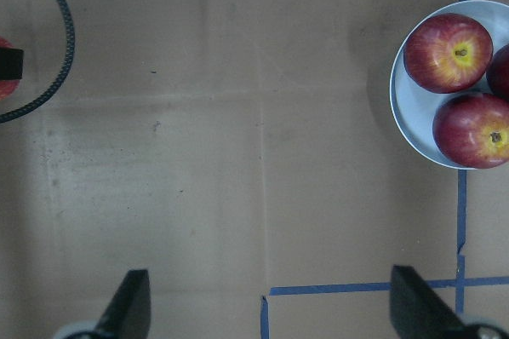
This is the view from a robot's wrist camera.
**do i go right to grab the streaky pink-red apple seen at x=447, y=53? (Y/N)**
Y

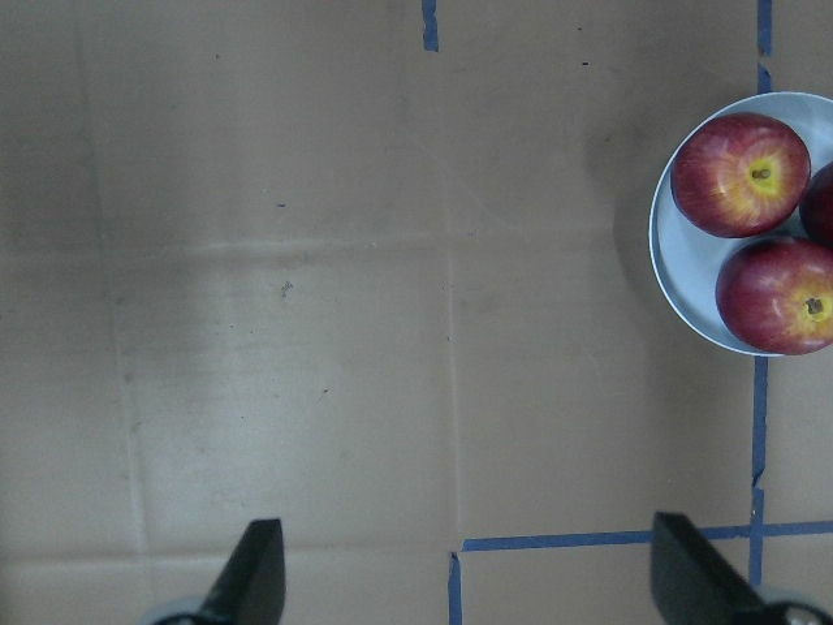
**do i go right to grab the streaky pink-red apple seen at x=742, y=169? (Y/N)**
Y

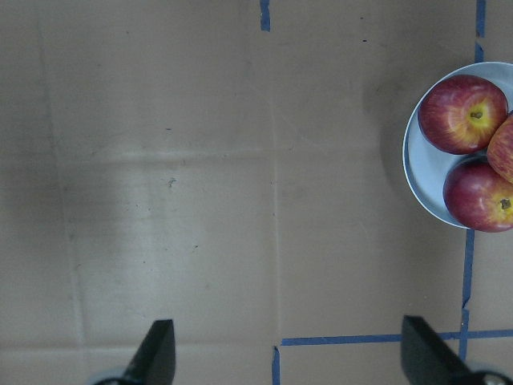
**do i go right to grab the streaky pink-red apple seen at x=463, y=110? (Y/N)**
Y

